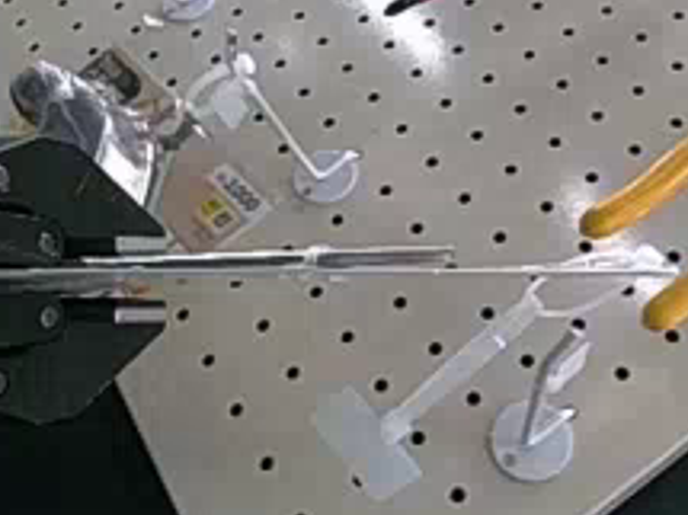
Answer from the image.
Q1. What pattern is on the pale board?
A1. Rows of small dark holes

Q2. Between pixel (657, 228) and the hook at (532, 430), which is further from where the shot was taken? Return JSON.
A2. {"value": "pixel (657, 228)"}

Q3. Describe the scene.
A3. A pale pegboard fills most of the view, with several white hooks or holders and a price tag on it. A dark gripper reaches in from the left next to long thin metal rods. Two orange-yellow rounded ends, like tool handles, show at the right edge.

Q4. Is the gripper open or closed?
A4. Nearly closed, with a narrow gap

